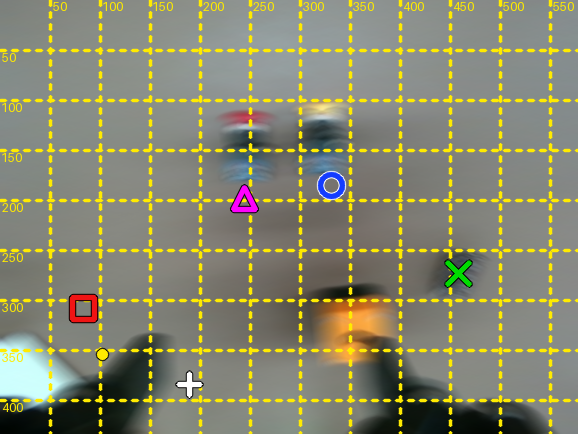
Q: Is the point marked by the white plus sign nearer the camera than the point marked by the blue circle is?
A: no
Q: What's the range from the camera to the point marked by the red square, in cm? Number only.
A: 50.7
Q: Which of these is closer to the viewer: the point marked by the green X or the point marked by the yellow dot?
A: point marked by the green X
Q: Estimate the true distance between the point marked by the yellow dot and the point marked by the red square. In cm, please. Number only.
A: 8.6
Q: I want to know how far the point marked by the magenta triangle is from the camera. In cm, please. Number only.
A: 45.0
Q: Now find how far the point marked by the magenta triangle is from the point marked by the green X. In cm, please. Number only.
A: 29.8
